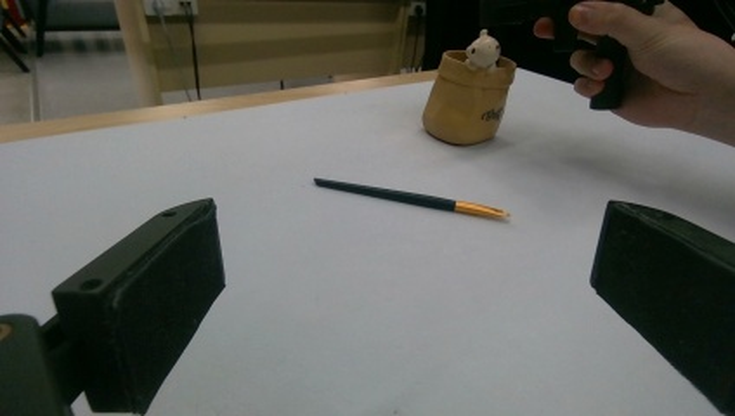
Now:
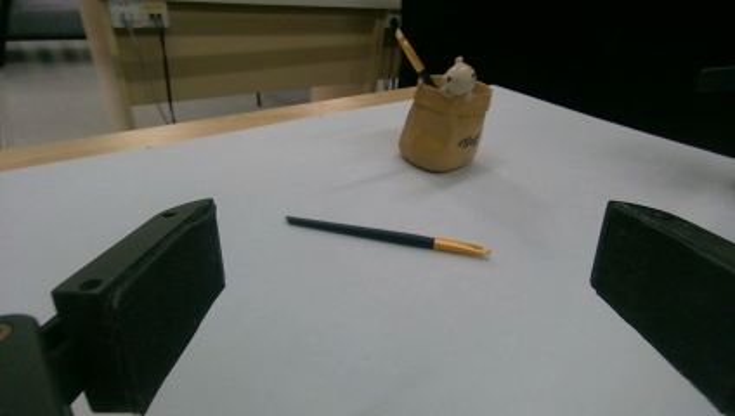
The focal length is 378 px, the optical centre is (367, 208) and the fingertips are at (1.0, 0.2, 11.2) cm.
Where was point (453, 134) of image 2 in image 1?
[476, 106]
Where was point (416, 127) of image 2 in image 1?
[440, 100]
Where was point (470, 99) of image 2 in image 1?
[494, 72]
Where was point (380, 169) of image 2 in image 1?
[404, 141]
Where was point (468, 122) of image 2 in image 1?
[492, 95]
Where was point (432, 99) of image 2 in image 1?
[456, 72]
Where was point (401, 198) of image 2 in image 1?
[424, 166]
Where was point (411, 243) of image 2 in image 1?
[433, 205]
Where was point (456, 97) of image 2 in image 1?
[480, 70]
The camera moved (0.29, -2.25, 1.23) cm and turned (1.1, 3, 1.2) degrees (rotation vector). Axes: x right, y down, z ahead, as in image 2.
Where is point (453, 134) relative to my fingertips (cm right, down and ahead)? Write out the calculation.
Same point in image 1: (476, 106)
Lens distortion: small
With the camera's turn undone = (476, 106) rotated by (-1.1, -3, -1.2) degrees = (452, 113)
Disparity in y = 113 - 134 = -21 px
Pixels from centre = 113 - 208 = -95 px
Depth = (focal length · move down - pixels from centre · move ahead) / disparity = (378 · (-2.25) - (-95) · 1.23) / (-21) = (-850.5 - (-116.85)) / (-21) = -733.65 / (-21) = 34.9 cm
Right of the camera = (x - centre x) · depth / focal length = (453 - 367) · 34.9 / 378 = 7.9 cm
Down from the camera = (y - centre y) · depth / focal length = (134 - 208) · 34.9 / 378 = -6.8 cm
Offset = (right, down, depth) - fingertips = (7.9, -6.8, 34.9) - (1.0, 0.2, 11.2) = (6.9, -7.0, 23.7) cm
Would the fingertips close on that exact spot? no
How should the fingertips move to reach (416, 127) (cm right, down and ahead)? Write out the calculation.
Same point in image 1: (440, 100)
Lens distortion: small
With the camera's turn undone = (440, 100) rotated by (-1.1, -3, -1.2) degrees = (417, 107)
Disparity in y = 107 - 127 = -20 px
Pixels from centre = 107 - 208 = -101 px
Depth = (focal length · move down - pixels from centre · move ahead) / disparity = (378 · (-2.25) - (-101) · 1.23) / (-20) = (-850.5 - (-124.23)) / (-20) = -726.27 / (-20) = 36.3 cm
Right of the camera = (x - centre x) · depth / focal length = (416 - 367) · 36.3 / 378 = 4.7 cm
Down from the camera = (y - centre y) · depth / focal length = (127 - 208) · 36.3 / 378 = -7.8 cm
Offset = (right, down, depth) - fingertips = (4.7, -7.8, 36.3) - (1.0, 0.2, 11.2) = (3.7, -8.0, 25.1) cm
Would the fingertips close on that exact spot? no
